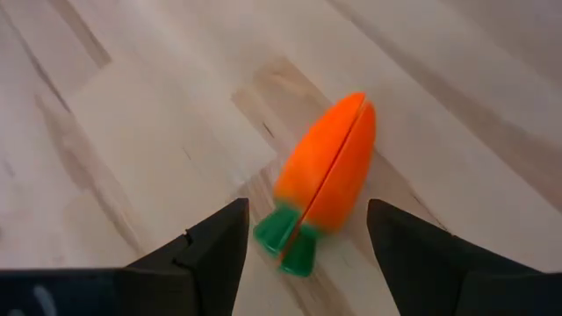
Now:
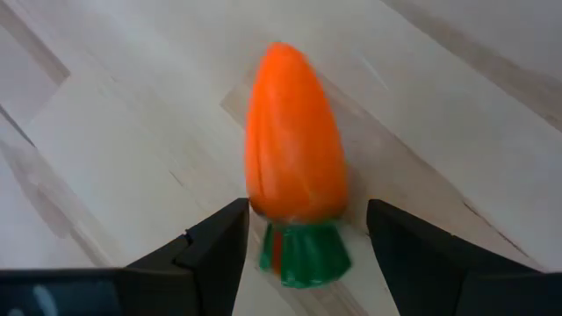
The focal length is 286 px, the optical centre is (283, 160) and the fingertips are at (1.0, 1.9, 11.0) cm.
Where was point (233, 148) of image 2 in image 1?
[239, 137]
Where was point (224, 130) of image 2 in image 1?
[230, 118]
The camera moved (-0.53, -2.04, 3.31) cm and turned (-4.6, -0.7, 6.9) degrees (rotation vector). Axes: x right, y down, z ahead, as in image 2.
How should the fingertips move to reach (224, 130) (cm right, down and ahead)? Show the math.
In image 1: (230, 118)
Lens distortion: small
With the camera's turn undone = (230, 118) rotated by (4.6, 0.7, -6.9) degrees = (227, 101)
Shift in y = 101 - 130 = -29 px
Pixels from centre = 101 - 160 = -59 px
Depth = (focal length * move down - pixels from centre * move ahead) / shift = (286 * (-2.04) - (-59) * 3.31) / (-29) = (-583.44 - (-195.29)) / (-29) = -388.15 / (-29) = 13.4 cm
Right of the camera = (x - centre x) * depth / focal length = (224 - 283) * 13.4 / 286 = -2.8 cm
Down from the camera = (y - centre y) * depth / focal length = (130 - 160) * 13.4 / 286 = -1.4 cm
From the fingertips = (right, down, depth) - fingertips = (-2.8, -1.4, 13.4) - (1.0, 1.9, 11.0) = (-3.8, -3.3, 2.4) cm
Between the fingers? no
